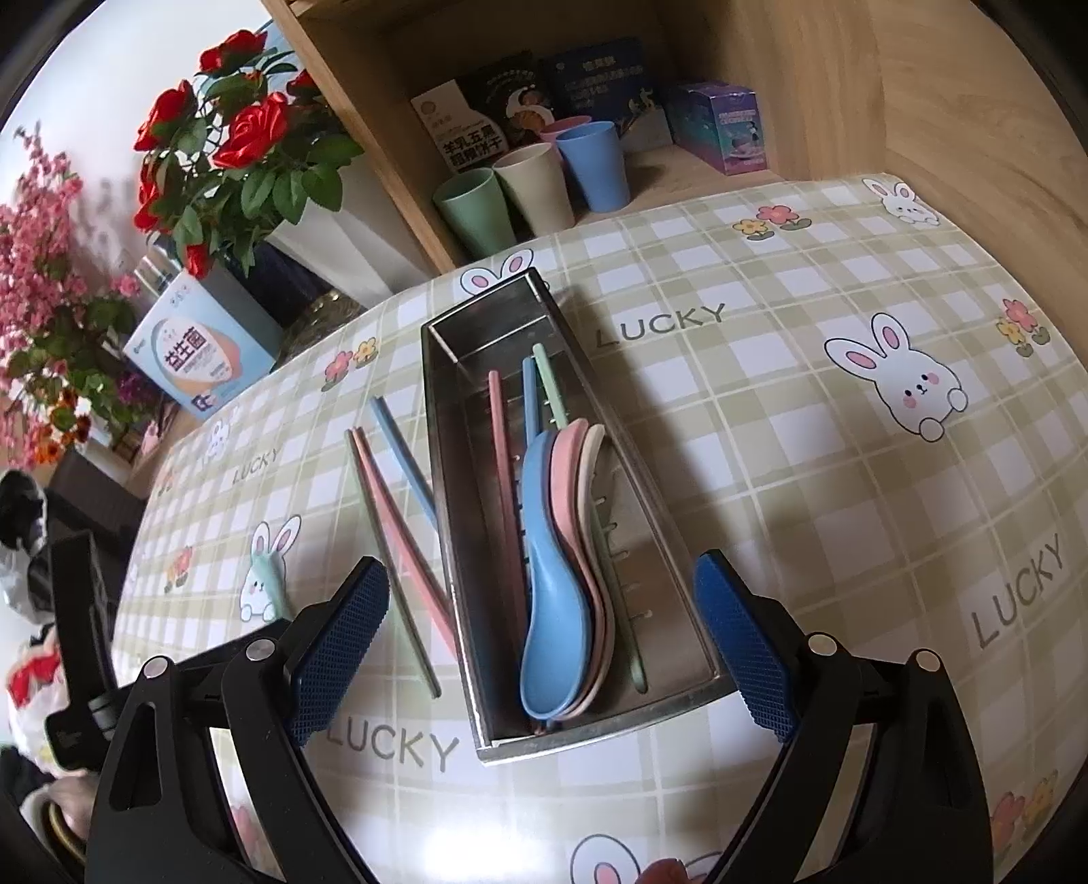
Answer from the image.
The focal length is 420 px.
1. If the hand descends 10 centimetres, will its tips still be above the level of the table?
no
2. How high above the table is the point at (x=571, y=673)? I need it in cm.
Relative to the table, the height of the point at (x=571, y=673) is 3.5 centimetres.
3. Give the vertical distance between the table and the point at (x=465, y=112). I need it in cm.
Relative to the table, the height of the point at (x=465, y=112) is 14.5 centimetres.
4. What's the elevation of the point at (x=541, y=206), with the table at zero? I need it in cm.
Measured up from the table, the point at (x=541, y=206) is at 2.0 centimetres.
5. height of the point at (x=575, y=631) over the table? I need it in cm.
Relative to the table, the height of the point at (x=575, y=631) is 3.2 centimetres.
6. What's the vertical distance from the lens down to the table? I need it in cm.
The camera is 18.6 centimetres above the table.
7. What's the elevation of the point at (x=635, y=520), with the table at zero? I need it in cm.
Measured up from the table, the point at (x=635, y=520) is at 0.0 centimetres.
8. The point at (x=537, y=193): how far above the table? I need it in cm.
Relative to the table, the height of the point at (x=537, y=193) is 3.7 centimetres.
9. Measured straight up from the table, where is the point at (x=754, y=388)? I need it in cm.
Relative to the table, the height of the point at (x=754, y=388) is 0.0 centimetres.
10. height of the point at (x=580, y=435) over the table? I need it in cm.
The point at (x=580, y=435) is 2.2 centimetres above the table.
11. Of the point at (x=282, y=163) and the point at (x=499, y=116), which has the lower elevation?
The one that's lower is the point at (x=499, y=116).
